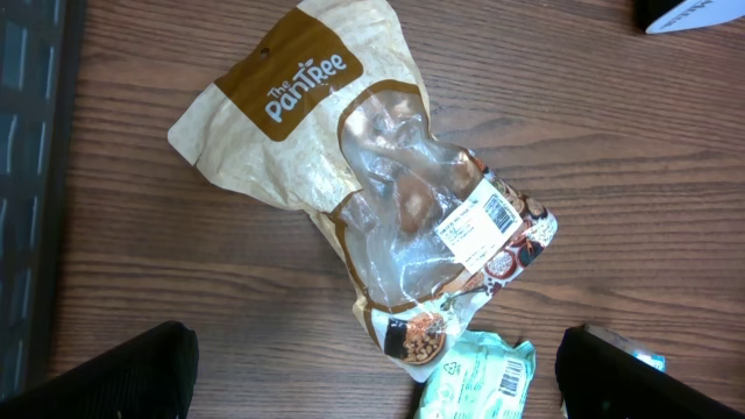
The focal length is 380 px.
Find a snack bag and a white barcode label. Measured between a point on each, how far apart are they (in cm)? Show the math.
Snack bag: at (300, 133), depth ~ 19.9 cm
White barcode label: at (477, 228), depth ~ 23.3 cm
Gap across the image ~ 11.5 cm
Depth gap = 23.3 - 19.9 = 3.4 cm
Straight-line distance = sqrt(gap across the image**2 + depth gap**2) = sqrt(11.5**2 + 3.4**2) = 12.0 cm
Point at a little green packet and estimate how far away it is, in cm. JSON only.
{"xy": [482, 376], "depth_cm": 25.8}
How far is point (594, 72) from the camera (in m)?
0.279
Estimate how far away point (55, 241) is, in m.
0.216
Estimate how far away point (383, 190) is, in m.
0.231
